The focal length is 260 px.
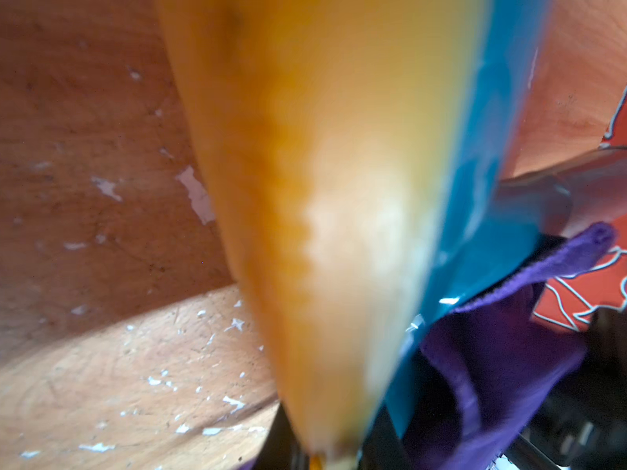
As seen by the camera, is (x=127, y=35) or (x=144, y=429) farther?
(x=144, y=429)

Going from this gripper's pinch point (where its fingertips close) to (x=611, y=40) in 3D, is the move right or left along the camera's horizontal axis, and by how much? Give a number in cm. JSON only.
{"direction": "right", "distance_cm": 32.9}

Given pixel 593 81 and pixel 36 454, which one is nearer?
pixel 36 454

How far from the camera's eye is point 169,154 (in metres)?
0.083

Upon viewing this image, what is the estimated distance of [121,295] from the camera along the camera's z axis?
0.298ft

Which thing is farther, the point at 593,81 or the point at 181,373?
the point at 593,81

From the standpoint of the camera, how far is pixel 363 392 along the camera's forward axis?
0.237 feet

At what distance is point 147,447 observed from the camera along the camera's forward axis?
4.73 inches

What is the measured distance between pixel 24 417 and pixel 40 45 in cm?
10.1

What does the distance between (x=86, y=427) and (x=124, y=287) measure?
5.4cm

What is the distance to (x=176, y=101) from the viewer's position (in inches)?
3.09

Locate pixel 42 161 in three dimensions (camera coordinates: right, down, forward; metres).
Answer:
(-0.067, -0.017, 0.069)

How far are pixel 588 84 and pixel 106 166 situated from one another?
445mm

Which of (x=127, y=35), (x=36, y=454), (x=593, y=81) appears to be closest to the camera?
(x=127, y=35)

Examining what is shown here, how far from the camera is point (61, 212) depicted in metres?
0.075

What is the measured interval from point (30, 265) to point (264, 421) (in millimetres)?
135

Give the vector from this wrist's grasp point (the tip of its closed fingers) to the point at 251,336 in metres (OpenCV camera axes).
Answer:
(-0.036, -0.003, 0.033)

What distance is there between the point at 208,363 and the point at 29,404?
53 millimetres

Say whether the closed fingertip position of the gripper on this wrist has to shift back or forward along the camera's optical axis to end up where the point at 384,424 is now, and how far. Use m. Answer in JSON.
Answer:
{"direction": "back", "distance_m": 0.028}

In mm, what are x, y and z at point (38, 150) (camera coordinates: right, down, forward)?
(-66, -19, 68)

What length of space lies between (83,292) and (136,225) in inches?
0.95

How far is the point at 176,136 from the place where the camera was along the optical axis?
8.2 cm

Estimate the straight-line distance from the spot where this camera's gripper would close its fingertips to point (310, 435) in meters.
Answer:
0.029

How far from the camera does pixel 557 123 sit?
0.864ft

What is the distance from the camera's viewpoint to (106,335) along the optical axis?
93 millimetres

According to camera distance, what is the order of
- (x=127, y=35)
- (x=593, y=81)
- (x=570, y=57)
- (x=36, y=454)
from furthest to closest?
(x=593, y=81), (x=570, y=57), (x=36, y=454), (x=127, y=35)

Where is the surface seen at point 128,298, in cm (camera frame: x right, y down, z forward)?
(-6.1, 2.0, 9.2)
